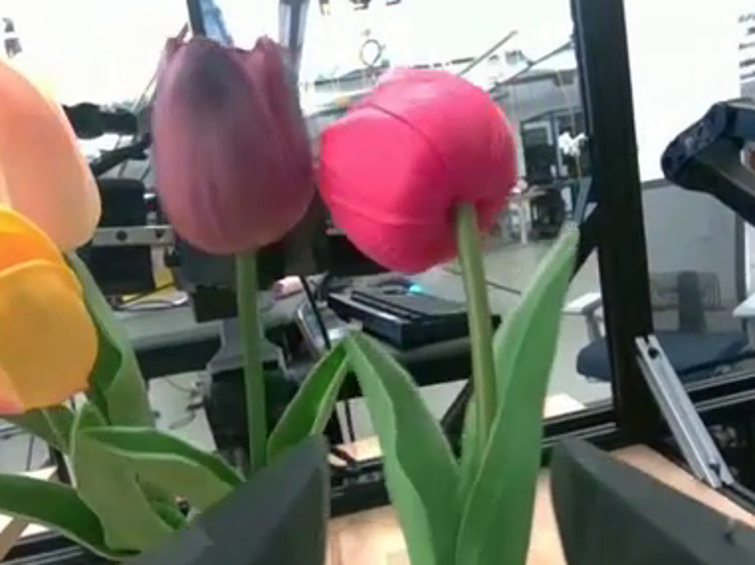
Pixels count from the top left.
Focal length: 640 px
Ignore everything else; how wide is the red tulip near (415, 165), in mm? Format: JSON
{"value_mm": 41}

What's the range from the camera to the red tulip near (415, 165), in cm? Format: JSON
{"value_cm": 12.4}

